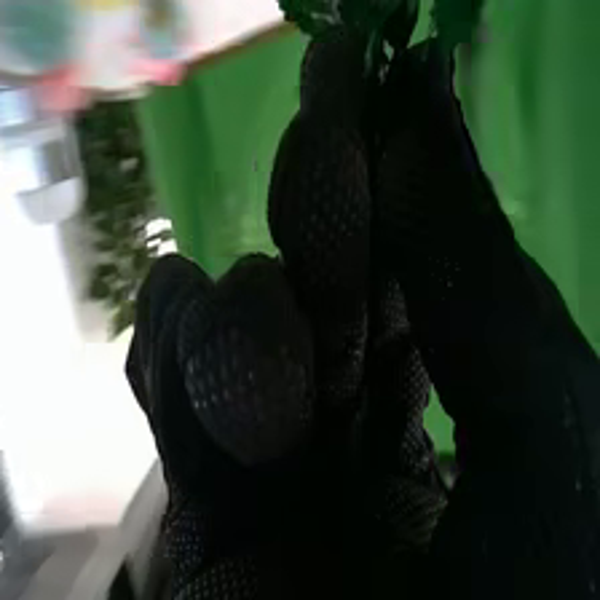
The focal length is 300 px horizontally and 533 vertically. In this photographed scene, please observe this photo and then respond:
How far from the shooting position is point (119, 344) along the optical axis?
2712 mm

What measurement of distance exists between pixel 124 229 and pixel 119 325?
46.9cm

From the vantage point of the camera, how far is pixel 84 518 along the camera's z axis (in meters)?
2.697

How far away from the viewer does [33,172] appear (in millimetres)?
2218

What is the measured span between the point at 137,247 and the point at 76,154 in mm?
581

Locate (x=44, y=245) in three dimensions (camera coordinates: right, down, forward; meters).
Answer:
(-1.983, -0.227, 2.297)

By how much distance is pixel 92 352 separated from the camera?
2.489 meters

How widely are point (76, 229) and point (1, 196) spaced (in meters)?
0.472

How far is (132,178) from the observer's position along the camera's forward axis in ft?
8.068

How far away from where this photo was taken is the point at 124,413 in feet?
9.008

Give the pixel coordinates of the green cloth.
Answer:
[242, 148]

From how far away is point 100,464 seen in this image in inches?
102.34

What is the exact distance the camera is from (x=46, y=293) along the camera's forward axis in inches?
92.87

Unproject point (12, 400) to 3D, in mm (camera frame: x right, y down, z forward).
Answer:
(-2455, 488, 2535)

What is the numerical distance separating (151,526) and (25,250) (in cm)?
173.2
